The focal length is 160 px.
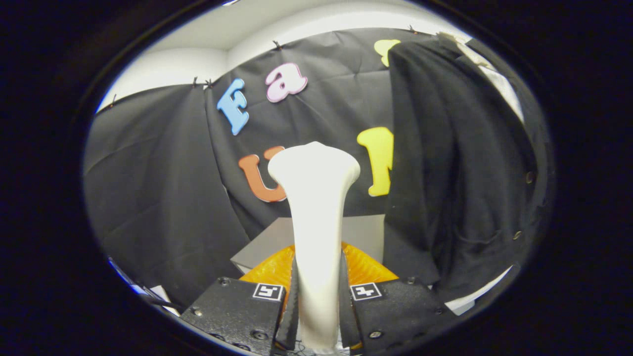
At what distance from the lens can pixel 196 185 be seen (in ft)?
2.107

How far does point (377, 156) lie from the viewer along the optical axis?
58.3cm

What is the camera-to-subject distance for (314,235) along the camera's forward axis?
0.109 metres

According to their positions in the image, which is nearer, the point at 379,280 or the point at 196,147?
the point at 379,280

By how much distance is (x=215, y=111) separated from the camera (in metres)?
0.718

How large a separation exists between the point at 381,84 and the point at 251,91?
0.619 m

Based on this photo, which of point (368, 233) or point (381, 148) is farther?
point (381, 148)

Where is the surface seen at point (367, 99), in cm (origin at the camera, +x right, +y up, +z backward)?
(18.0, 36.0, -53.0)

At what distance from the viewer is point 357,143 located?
593 mm

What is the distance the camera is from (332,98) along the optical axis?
0.558 m

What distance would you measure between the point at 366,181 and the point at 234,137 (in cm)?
71.2

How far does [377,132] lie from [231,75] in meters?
0.912

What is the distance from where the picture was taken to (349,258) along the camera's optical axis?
106mm

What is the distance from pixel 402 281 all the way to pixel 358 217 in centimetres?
40.9

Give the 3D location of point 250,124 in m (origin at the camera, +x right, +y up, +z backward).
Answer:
(-0.345, 0.311, -0.681)

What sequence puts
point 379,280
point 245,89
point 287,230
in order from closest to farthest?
point 379,280
point 287,230
point 245,89

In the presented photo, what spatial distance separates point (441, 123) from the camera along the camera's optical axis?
0.159 meters
